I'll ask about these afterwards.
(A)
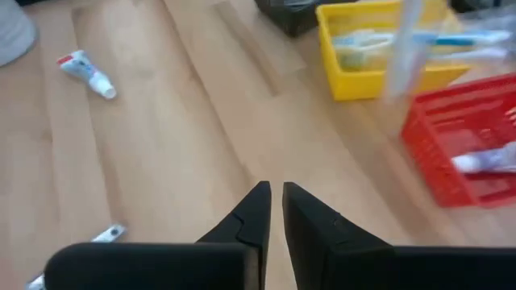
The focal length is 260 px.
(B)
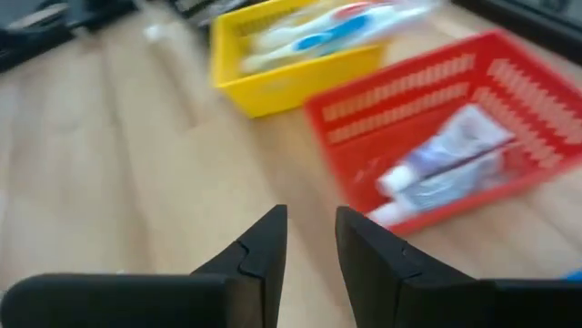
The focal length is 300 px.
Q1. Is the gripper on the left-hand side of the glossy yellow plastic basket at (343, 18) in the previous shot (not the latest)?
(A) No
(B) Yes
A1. (B) Yes

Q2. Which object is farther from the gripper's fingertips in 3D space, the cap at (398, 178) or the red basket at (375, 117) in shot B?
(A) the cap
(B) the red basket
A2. (B) the red basket

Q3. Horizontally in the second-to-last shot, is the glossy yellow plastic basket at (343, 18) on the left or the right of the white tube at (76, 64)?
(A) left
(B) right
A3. (B) right

